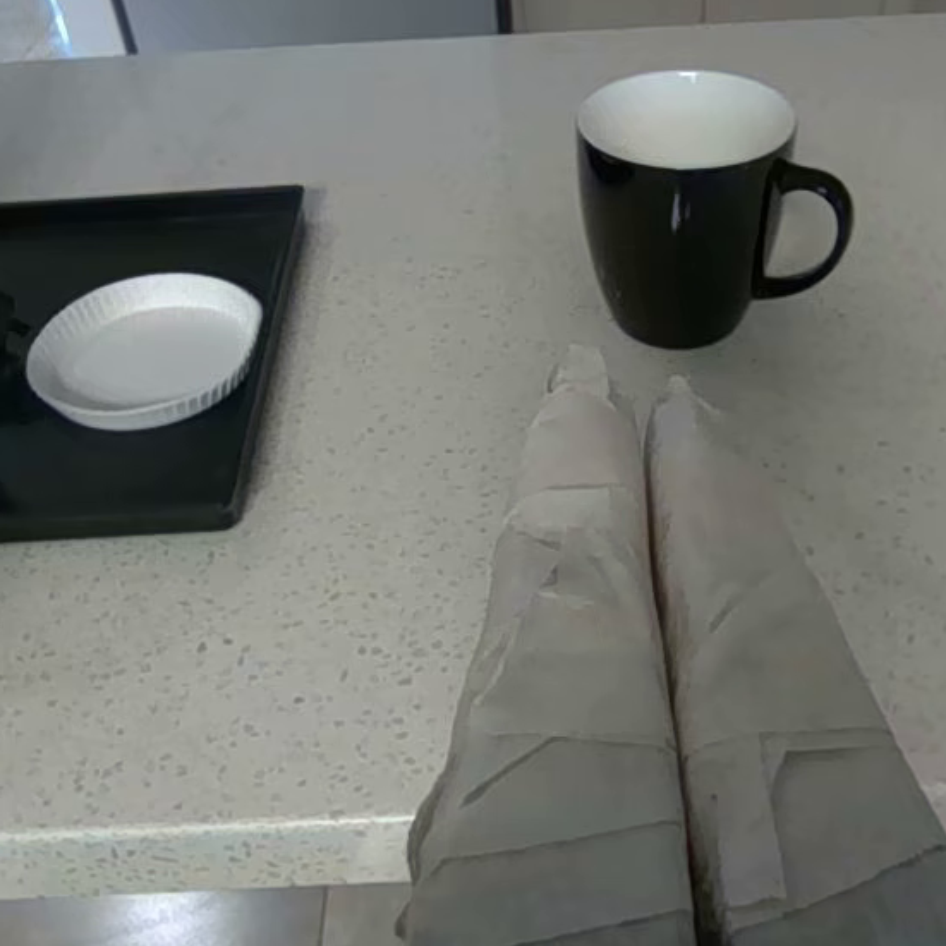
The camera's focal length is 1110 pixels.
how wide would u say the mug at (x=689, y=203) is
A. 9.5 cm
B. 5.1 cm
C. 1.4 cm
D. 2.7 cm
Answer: A
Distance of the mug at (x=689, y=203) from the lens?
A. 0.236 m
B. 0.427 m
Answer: B
